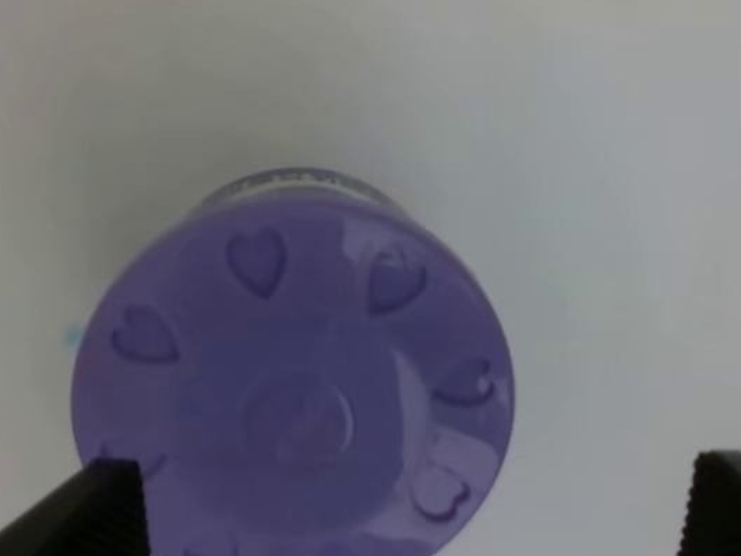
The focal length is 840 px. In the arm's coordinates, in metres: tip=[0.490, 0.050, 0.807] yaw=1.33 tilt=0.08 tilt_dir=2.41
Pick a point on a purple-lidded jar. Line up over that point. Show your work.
Purple-lidded jar: at (295, 407)
Going straight down, the gripper lands at: (404, 438)
Offset right in the picture ≈ -0.017 m
Offset up in the picture ≈ 0.006 m
Picture right, in the arm's axes = (cos(yaw), sin(yaw)) = (cos(1.33), sin(1.33)) = (0.238, 0.971)
Picture up, in the arm's axes = (-sin(yaw), cos(yaw)) = (-0.971, 0.238)
Move = offset right × picture right + offset up × picture up = -0.017 × (0.238, 0.971) + 0.006 × (-0.971, 0.238) = (-0.010, -0.015) m
Target = tip + move = (0.490, 0.050) + (-0.010, -0.015) = (0.480, 0.035) m
Distance to move = √((-0.010)² + (-0.015)²) = 0.018 m
Lined up already (within 0.02 m)? 0.018 < 0.02, so yes
